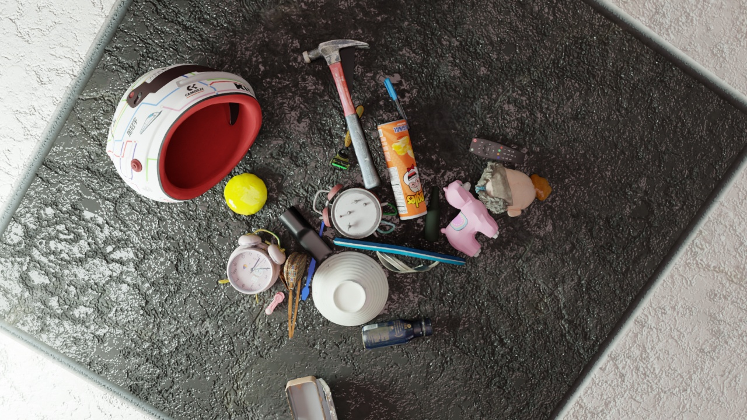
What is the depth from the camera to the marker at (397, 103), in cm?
117.2
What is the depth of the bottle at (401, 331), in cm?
122.1
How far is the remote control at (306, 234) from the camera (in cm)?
120.3
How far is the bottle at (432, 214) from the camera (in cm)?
119.8
